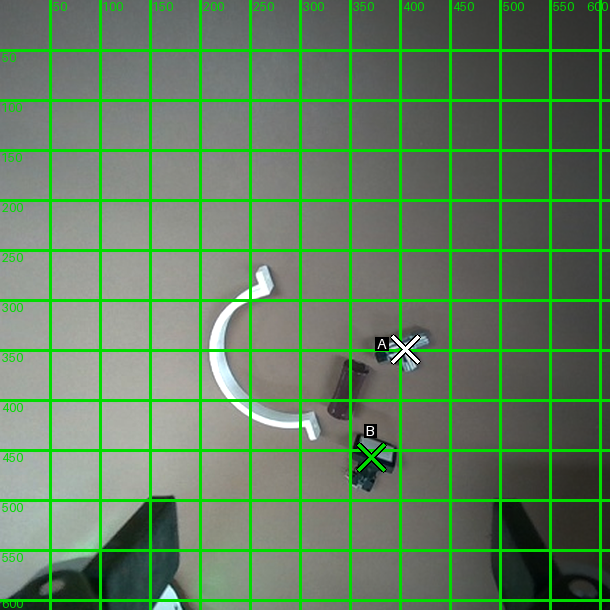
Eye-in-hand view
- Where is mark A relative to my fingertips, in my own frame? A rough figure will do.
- 5 cm to the right, 0 cm up and 40 cm forward to reach mark A.
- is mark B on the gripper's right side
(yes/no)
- Yes
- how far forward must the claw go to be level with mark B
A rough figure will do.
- 41 cm ahead.
